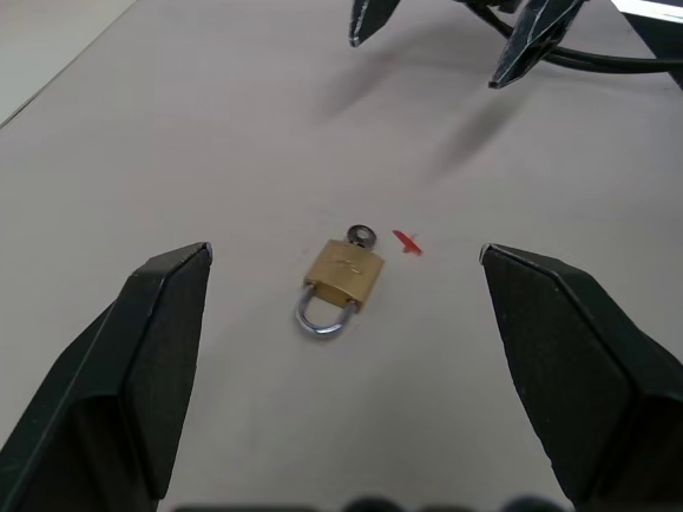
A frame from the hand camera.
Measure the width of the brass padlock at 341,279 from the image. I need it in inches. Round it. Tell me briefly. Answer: Around 1 in, I'd say.
